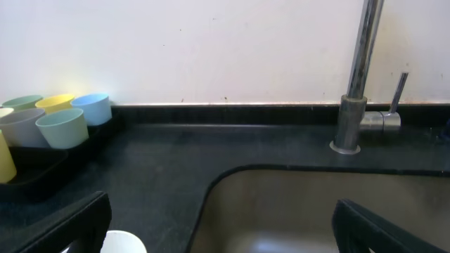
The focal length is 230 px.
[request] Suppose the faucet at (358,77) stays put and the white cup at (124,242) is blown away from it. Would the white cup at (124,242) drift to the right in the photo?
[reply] no
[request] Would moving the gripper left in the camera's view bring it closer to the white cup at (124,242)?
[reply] yes
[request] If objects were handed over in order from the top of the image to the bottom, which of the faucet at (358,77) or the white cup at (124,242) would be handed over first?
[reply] the faucet
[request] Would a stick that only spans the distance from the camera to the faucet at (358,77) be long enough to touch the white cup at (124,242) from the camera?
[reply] yes
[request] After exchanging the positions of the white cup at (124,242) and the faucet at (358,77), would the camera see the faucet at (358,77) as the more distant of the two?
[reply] no
